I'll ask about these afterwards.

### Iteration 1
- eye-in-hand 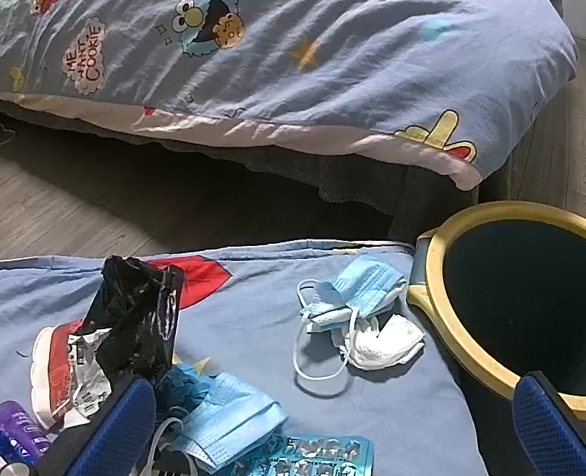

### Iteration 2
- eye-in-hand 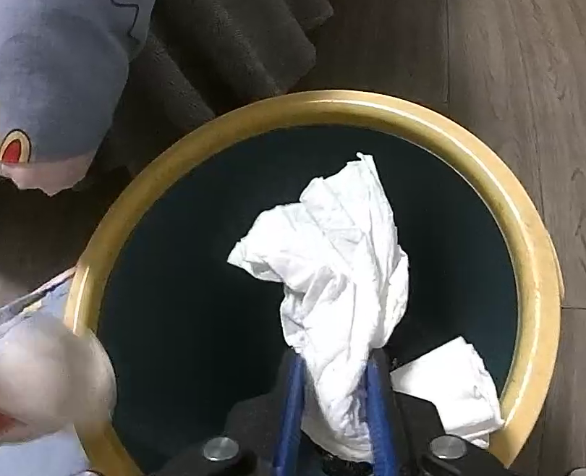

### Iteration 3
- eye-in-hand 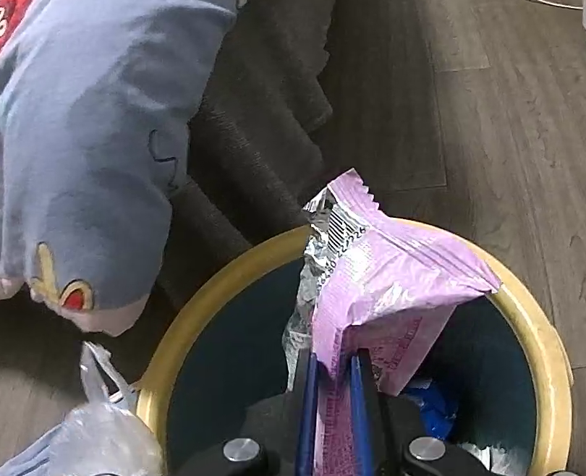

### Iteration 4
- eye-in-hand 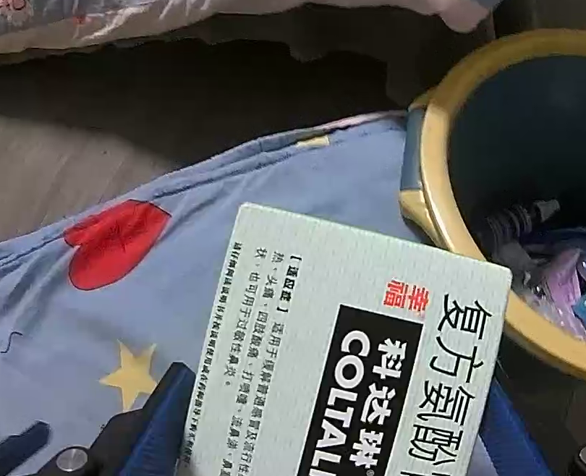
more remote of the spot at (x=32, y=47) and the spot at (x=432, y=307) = The spot at (x=32, y=47).
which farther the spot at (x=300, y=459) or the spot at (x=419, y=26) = The spot at (x=419, y=26).
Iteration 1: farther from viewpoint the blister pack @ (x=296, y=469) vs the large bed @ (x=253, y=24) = The large bed.
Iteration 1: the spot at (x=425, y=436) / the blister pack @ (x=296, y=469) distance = 3.8 in.
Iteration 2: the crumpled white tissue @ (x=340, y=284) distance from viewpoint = 5.0 in.
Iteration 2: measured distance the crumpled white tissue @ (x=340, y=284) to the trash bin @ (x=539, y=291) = 3.9 in.
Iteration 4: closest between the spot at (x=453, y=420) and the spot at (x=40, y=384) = The spot at (x=453, y=420).
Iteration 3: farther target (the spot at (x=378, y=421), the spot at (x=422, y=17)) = The spot at (x=422, y=17).
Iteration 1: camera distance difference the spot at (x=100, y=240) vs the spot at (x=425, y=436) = 21.4 in.
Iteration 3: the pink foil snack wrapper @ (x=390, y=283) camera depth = 4.4 in.
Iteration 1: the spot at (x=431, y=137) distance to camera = 14.9 in.
